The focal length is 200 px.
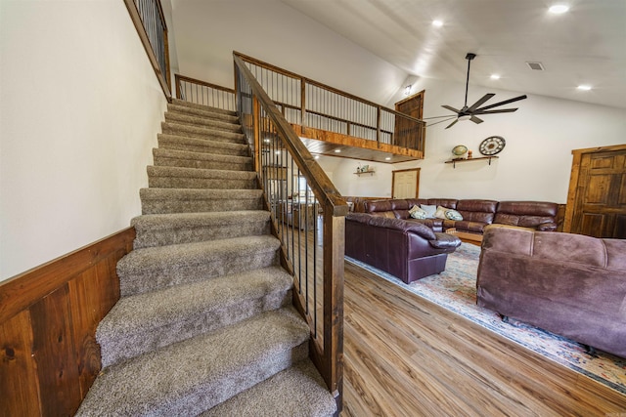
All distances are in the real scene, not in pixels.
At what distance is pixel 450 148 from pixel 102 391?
24.1ft

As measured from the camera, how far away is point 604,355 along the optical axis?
1.42 m

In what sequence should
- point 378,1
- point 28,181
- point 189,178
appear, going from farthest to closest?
point 378,1 > point 189,178 > point 28,181

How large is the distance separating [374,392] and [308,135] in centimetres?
408

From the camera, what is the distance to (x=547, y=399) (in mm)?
1132

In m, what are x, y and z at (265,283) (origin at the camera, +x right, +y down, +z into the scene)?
(-0.28, 0.45, 1.22)

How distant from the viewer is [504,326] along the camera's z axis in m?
1.72

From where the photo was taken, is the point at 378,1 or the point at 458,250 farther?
the point at 458,250

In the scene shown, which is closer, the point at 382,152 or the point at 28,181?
the point at 28,181

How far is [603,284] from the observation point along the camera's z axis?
4.50ft

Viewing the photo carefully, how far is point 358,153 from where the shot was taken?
5781 millimetres

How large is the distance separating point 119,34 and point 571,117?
6.88 meters

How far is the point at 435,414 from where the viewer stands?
106 cm

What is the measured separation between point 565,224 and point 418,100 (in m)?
5.02

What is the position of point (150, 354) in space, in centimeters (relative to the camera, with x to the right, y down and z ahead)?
(-75, 67, 94)

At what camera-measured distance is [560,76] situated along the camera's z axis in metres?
3.13

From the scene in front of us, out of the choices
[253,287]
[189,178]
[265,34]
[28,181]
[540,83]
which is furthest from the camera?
[265,34]

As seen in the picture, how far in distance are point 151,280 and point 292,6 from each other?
5.86 metres

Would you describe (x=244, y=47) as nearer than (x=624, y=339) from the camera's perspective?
No

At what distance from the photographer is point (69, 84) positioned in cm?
80

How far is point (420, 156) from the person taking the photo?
20.7 feet

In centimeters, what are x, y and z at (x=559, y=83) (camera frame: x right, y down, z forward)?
(409, -207, 337)

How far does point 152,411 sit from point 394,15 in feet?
16.2
